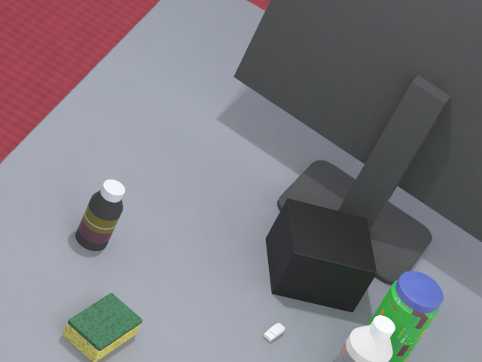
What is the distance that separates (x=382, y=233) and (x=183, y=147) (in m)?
0.327

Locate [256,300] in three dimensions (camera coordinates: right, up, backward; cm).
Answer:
(2.1, -16.5, -211.0)

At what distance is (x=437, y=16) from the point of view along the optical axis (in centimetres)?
210.4

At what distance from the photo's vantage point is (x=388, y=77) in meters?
2.180

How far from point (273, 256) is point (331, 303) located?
0.349 ft

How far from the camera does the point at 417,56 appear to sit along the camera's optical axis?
84.43 inches

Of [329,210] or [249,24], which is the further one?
[249,24]

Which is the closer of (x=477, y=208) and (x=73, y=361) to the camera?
(x=73, y=361)

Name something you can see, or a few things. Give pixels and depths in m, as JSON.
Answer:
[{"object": "sponge", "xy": [102, 327], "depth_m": 1.919}, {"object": "jar", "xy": [410, 311], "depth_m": 2.000}]

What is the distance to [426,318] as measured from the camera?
2.006 metres

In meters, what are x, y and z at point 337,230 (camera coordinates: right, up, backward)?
(0.135, -0.069, -2.153)

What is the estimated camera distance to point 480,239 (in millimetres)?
2230

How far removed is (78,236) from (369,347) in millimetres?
418

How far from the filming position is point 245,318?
2075 mm

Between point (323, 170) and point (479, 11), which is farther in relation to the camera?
point (323, 170)

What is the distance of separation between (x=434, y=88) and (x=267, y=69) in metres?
0.264

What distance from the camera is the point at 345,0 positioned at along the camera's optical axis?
2.158m

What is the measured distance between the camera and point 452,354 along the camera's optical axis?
7.164 ft
